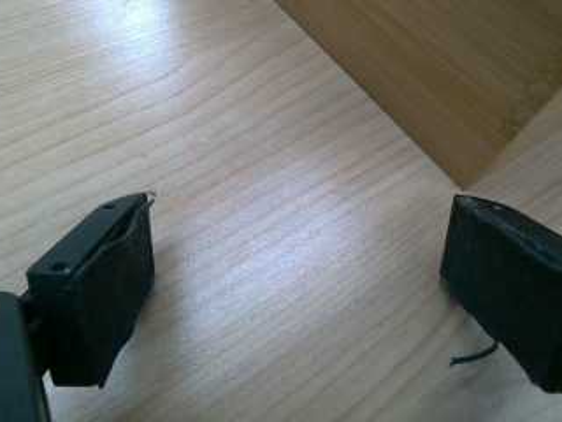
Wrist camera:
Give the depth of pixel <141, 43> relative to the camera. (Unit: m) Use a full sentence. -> Pixel <141, 43> appears at a camera distance of 0.140 m.
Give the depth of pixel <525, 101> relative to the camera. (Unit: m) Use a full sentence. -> Pixel <525, 101> appears at a camera distance of 0.086 m.
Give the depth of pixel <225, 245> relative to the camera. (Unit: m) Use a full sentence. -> Pixel <225, 245> appears at a camera distance of 0.105 m.
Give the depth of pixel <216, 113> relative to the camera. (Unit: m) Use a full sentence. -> Pixel <216, 113> appears at a camera distance of 0.126 m.
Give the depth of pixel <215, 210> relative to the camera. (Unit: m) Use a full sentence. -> Pixel <215, 210> appears at a camera distance of 0.110 m.
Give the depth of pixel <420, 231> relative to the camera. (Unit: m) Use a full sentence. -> Pixel <420, 231> appears at a camera distance of 0.110 m.
